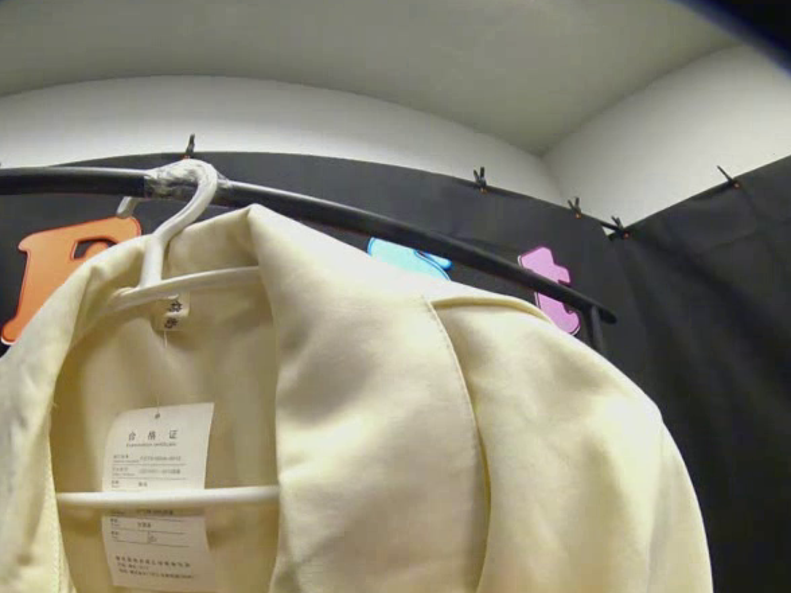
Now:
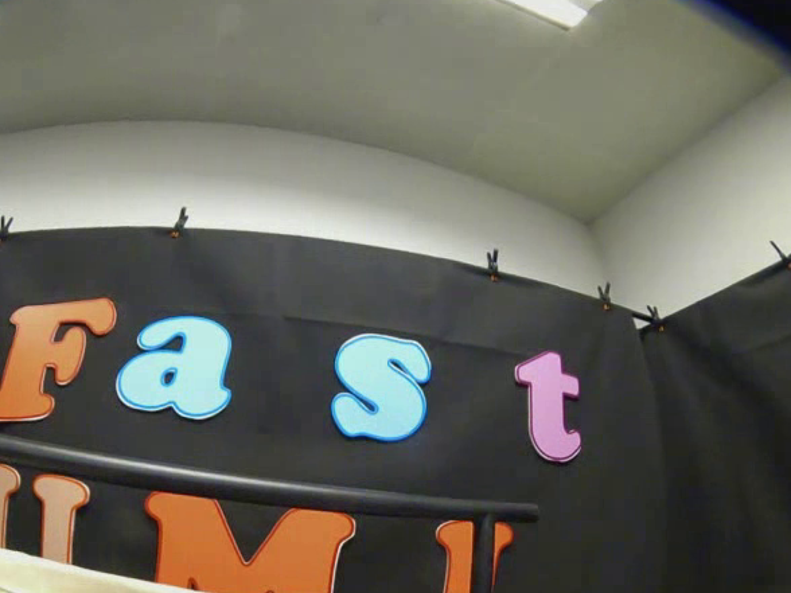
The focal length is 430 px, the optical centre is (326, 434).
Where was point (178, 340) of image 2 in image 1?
hidden
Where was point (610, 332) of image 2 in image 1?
[585, 235]
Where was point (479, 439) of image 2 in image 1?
hidden
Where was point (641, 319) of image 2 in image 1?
[607, 227]
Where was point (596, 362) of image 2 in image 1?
[579, 258]
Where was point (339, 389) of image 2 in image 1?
hidden
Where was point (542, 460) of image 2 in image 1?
hidden
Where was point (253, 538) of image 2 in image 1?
hidden
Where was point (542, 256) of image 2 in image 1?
[502, 179]
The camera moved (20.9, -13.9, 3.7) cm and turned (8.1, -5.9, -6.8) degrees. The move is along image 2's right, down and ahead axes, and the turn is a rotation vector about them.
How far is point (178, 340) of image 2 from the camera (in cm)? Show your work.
Match in image 1: hidden, so can't triangulate
Estimated depth ≈ 86.6 cm
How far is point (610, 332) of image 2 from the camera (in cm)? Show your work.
Match in image 1: (585, 235)
Lens distortion: too large to triangulate
Estimated depth ≈ 107.3 cm
